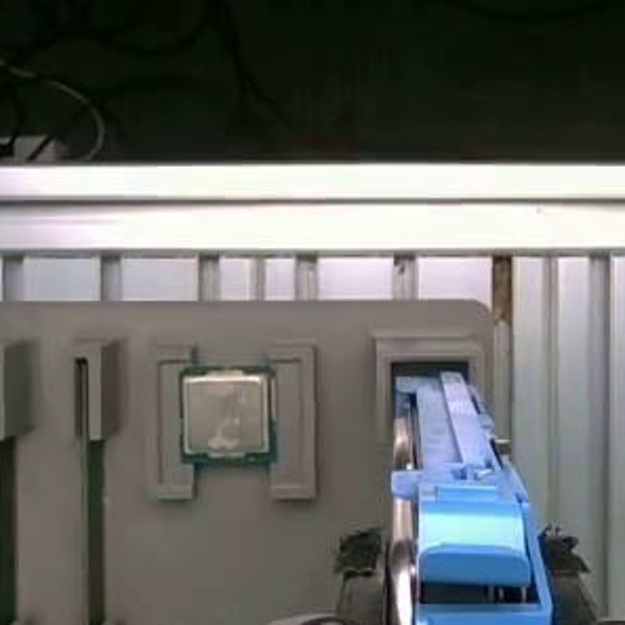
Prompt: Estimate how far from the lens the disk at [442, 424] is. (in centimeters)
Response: The depth is 20.3 centimeters.

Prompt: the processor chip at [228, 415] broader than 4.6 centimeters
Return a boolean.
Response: false

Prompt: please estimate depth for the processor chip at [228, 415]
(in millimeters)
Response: About 319 millimeters.

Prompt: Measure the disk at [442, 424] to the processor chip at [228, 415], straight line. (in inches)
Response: Approximately 5.5 inches.

